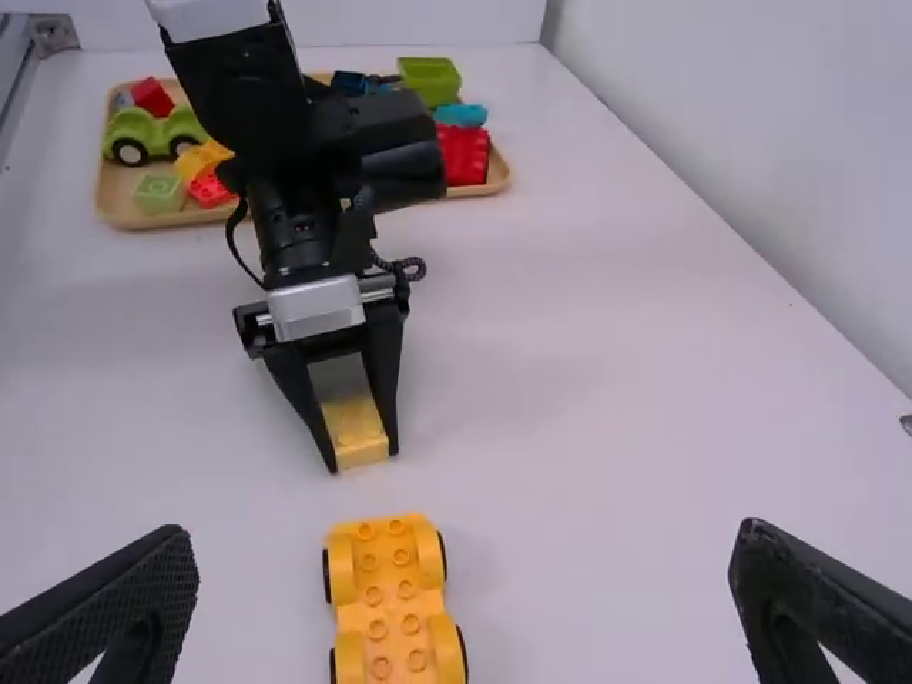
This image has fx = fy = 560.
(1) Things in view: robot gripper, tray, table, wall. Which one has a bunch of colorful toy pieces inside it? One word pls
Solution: Tray
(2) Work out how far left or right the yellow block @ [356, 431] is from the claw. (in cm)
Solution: Left 6.2 centimeters
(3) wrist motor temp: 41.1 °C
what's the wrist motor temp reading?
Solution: The wrist motor is at 41.1 °C.
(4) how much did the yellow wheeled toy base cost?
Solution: Can't tell from a photo.
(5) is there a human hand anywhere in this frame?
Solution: No, there's no human hand in view.
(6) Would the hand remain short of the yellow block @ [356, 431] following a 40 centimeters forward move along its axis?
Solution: Nope
